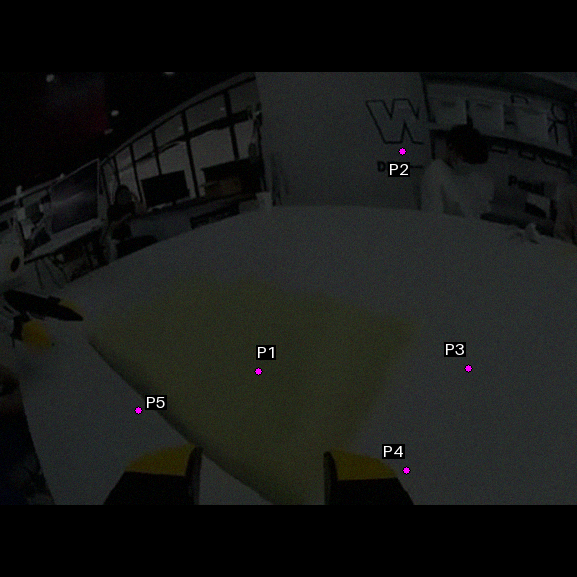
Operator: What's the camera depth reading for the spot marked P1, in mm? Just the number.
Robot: 246
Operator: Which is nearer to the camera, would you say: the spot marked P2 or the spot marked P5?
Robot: spot marked P5
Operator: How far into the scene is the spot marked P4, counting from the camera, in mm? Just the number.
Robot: 139
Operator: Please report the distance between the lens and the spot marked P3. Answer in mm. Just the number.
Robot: 217
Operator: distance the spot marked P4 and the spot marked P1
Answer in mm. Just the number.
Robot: 154
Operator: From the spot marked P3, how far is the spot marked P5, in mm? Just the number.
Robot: 302
